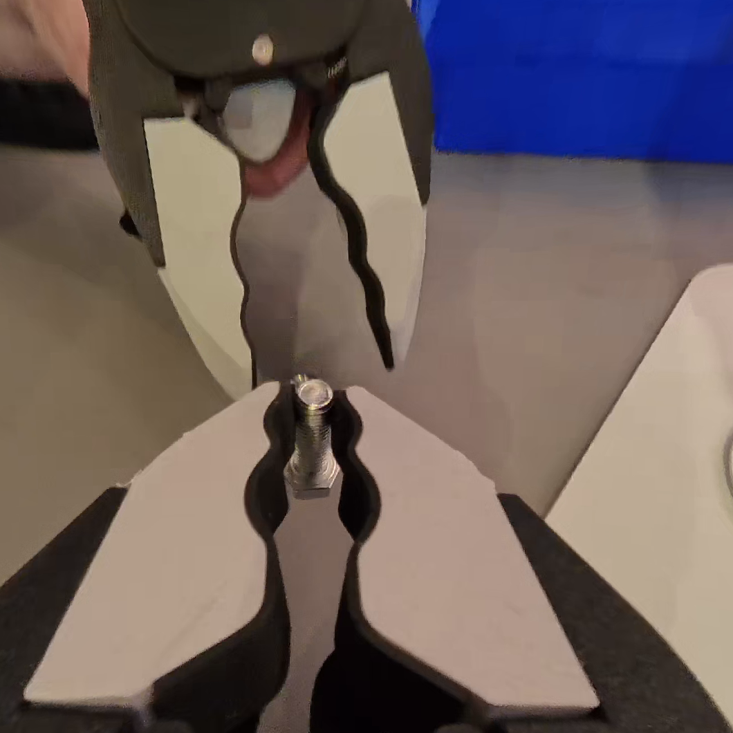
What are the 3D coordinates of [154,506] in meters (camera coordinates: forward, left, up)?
(0.083, 0.034, -0.023)

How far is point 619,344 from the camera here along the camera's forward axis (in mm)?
267

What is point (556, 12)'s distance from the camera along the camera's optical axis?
0.30m

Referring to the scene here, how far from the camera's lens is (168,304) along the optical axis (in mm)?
269

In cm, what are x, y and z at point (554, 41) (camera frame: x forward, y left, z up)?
(31.0, -8.9, 15.5)

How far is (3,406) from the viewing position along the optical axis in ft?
0.73

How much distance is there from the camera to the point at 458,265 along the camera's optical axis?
11.73 inches

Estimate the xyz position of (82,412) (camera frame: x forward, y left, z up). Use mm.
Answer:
(225, 121, -21)

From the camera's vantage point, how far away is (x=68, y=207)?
31.4cm

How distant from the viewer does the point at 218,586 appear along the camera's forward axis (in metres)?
0.07

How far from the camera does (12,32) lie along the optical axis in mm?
252

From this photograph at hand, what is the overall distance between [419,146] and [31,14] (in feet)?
0.55

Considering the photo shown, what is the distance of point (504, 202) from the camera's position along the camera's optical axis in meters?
0.33
